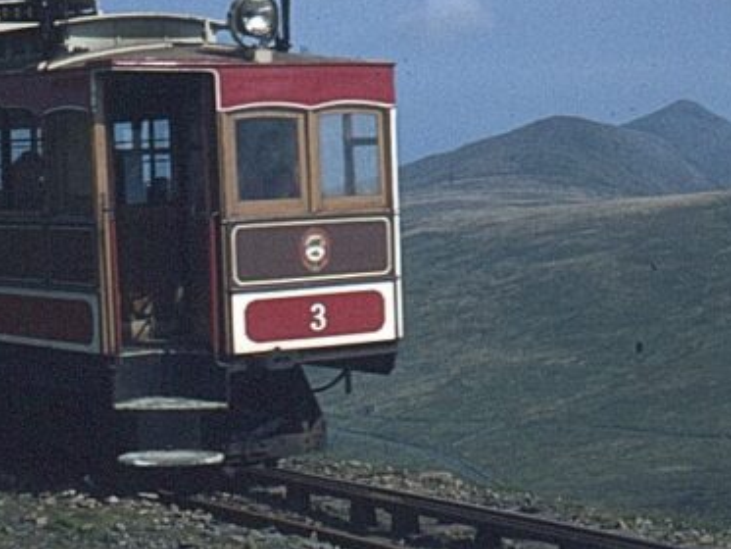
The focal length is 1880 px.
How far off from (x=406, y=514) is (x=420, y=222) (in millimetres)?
23857

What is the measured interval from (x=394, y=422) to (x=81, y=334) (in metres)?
9.57

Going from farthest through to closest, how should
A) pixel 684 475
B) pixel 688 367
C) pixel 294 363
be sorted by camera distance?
pixel 688 367, pixel 684 475, pixel 294 363

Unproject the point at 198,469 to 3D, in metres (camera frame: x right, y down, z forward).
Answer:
(-1.38, 1.61, 15.58)

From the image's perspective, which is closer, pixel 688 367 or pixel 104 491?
pixel 104 491

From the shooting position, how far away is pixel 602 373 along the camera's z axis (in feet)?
79.6

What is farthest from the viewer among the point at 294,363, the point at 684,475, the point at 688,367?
the point at 688,367

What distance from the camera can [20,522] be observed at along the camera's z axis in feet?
44.5

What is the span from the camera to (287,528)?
43.3ft

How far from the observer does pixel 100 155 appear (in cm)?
1406

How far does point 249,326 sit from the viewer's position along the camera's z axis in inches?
565

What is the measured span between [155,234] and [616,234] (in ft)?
55.0

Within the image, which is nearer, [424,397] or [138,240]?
[138,240]

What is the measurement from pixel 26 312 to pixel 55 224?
0.91m

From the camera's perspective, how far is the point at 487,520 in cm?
1256

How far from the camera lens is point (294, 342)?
574 inches

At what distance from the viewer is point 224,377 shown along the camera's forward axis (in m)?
14.4

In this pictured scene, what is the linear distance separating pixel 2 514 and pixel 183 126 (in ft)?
11.0

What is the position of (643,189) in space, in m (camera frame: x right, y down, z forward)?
(6.40, -1.97, 43.41)

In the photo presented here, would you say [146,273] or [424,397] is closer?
[146,273]

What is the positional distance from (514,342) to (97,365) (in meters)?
12.9

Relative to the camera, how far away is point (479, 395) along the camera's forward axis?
24119 mm

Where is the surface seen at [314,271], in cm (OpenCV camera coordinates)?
(-40, -2, 1470)
